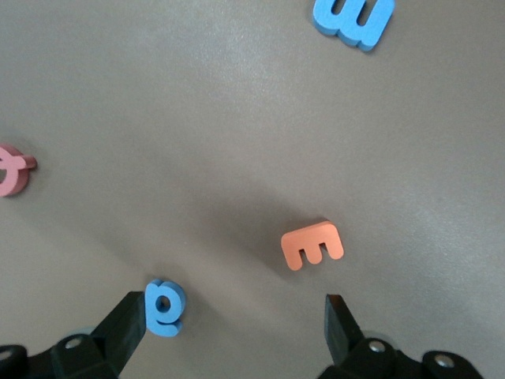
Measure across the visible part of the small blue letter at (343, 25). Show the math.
Real size ~ 3.4 cm
Edges: (315, 25), (385, 25)
Size in the image = 385 - 315 = 70 px
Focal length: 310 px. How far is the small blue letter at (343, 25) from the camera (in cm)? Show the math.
Depth = focal length * real size / size in the image = 310 * 3.4 / 70 = 15.1 cm
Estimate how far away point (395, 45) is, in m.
0.16
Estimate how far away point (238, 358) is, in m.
0.19
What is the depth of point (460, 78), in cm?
15.6
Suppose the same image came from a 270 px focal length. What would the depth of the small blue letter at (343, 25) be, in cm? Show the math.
Depth = focal length * real size / size in the image = 270 * 3.4 / 70 = 13.1 cm
